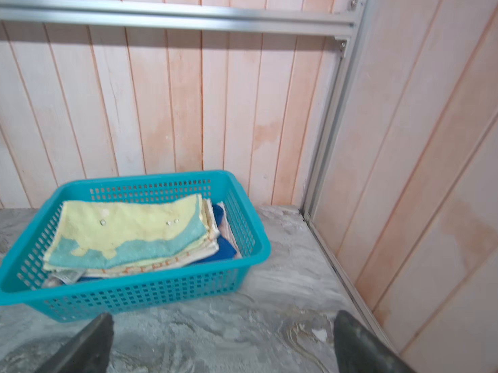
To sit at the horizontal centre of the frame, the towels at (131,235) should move right.
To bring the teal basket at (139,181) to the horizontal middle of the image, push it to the right.
